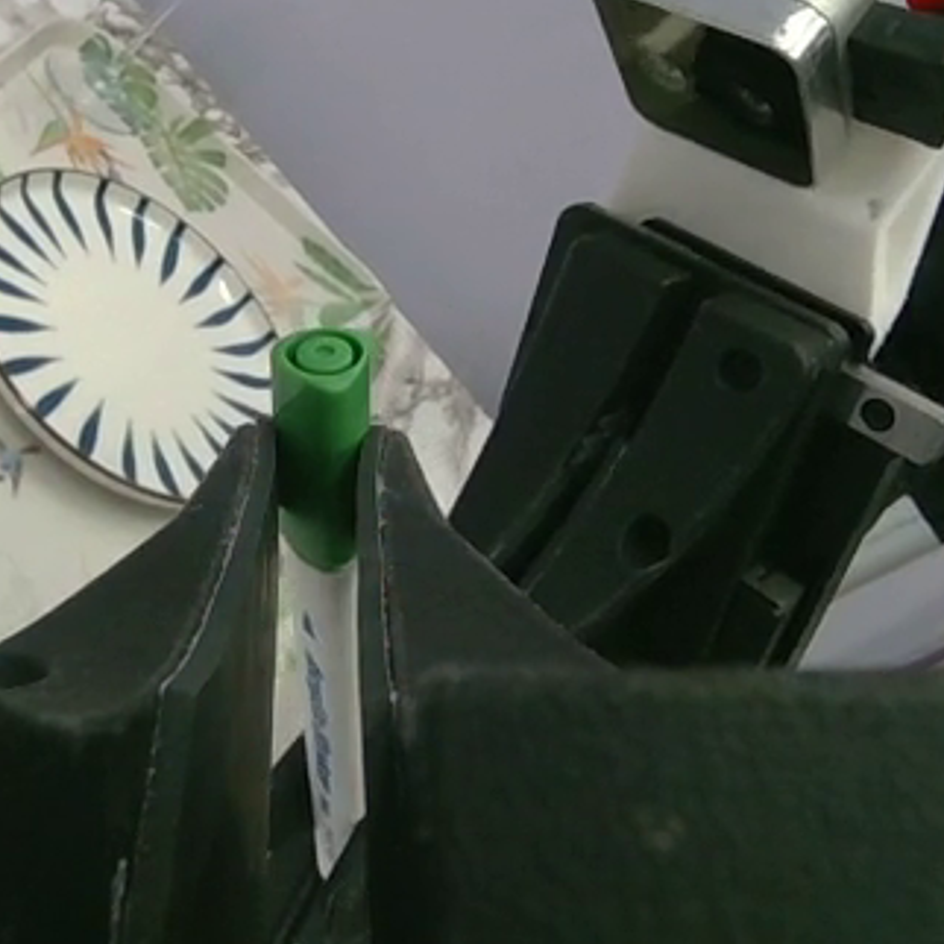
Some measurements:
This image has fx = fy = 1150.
**Question:** Is a small leftward camera yaw a good way to centre the green cap @ (323, 367)?
**Answer:** yes

**Question:** Does dragging the green cap @ (323, 367) rightward take it away from the middle of the image?
**Answer:** no

